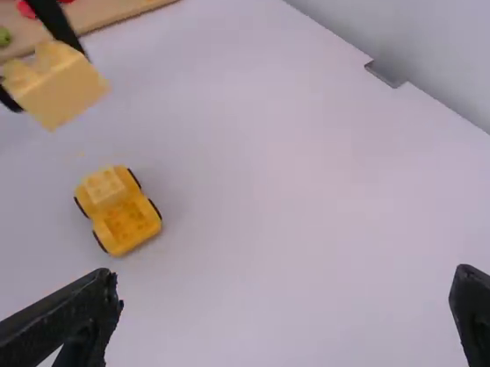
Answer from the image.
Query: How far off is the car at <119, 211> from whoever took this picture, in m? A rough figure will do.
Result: I'd estimate 0.34 meters.
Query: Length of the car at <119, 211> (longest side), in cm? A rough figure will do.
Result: My estimate is 9 centimeters.
